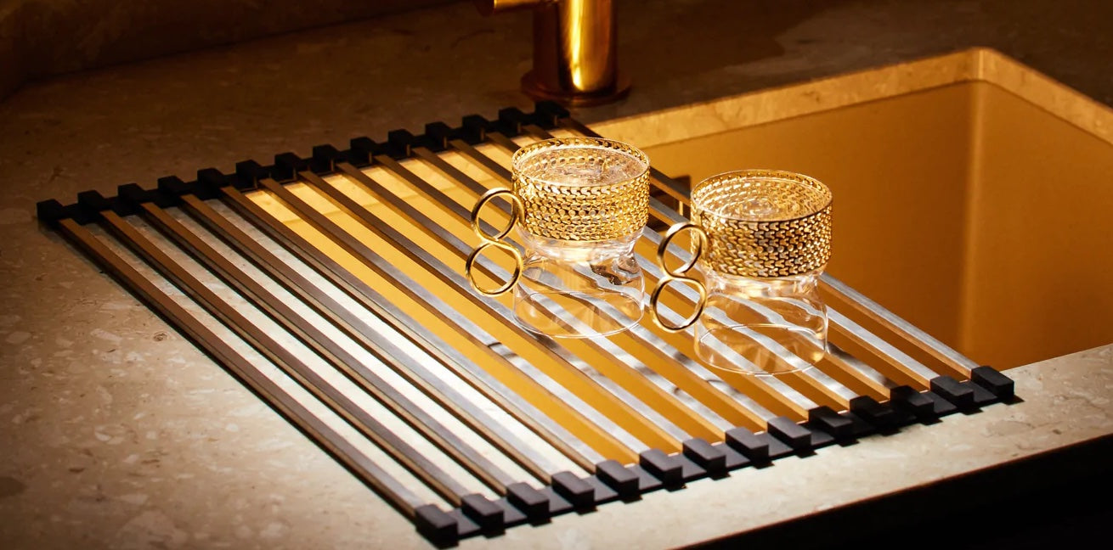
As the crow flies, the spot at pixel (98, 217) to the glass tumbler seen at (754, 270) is 0.43 m.
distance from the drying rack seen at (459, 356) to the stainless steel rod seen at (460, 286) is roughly 0.07 m
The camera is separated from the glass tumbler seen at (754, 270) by 1.23 m.
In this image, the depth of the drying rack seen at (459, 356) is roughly 1.26 m.
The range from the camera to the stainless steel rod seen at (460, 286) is 1.32 m.
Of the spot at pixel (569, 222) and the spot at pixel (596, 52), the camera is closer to the spot at pixel (569, 222).
